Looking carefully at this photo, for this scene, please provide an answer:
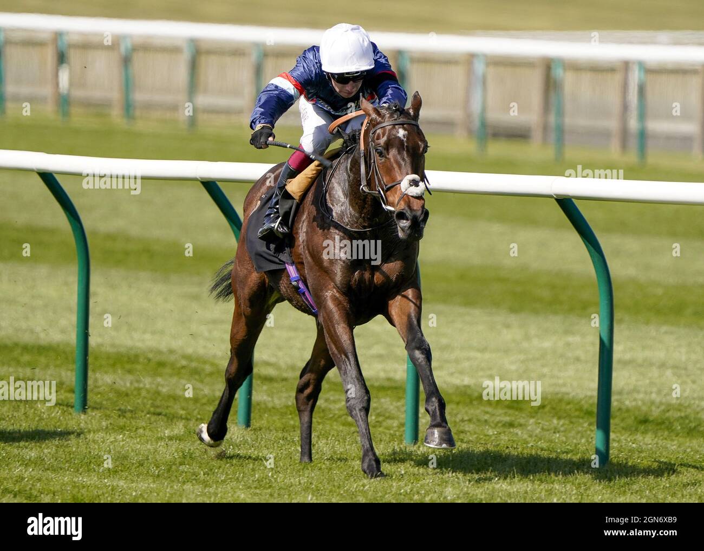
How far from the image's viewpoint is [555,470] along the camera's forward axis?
5.29 m

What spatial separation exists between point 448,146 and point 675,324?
464 inches

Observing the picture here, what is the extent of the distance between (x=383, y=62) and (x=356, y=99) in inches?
8.4

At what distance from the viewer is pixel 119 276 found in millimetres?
11305

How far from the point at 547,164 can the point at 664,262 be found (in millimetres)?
6197

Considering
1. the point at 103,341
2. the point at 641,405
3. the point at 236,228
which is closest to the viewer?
the point at 236,228

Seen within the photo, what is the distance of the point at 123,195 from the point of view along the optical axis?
627 inches

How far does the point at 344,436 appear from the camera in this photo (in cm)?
611

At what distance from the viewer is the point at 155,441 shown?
5.76 m

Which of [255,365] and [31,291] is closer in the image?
[255,365]

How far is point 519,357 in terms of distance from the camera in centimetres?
879

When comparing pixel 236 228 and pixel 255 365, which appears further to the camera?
pixel 255 365

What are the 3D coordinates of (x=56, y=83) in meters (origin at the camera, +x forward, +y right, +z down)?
(23.64, -6.34, -4.11)

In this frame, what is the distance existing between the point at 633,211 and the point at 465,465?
11262 mm

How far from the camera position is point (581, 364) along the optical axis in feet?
28.3

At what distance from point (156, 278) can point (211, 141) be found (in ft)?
29.3

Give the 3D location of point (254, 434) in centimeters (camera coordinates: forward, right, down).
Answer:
(613, -54, 88)

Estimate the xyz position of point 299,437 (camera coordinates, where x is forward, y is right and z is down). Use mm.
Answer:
(6090, -288, 894)

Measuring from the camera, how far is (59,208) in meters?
14.7

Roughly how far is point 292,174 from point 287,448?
1.47m

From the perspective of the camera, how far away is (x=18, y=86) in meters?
23.9

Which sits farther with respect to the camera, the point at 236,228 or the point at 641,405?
the point at 641,405

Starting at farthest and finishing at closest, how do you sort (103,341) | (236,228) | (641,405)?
(103,341) > (641,405) > (236,228)
